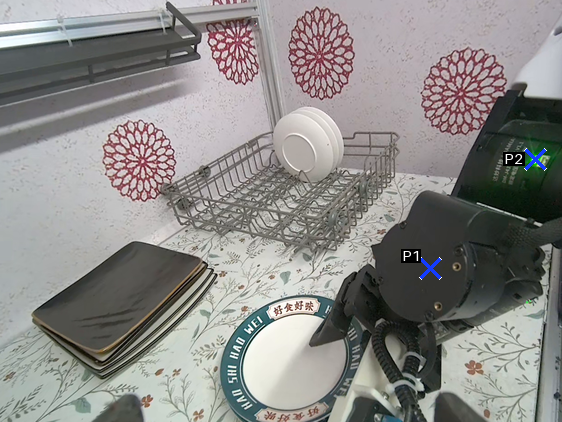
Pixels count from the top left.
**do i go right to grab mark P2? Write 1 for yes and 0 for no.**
1

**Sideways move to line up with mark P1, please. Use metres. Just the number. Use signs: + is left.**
-0.079

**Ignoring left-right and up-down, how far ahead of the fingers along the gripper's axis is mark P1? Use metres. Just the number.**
0.081

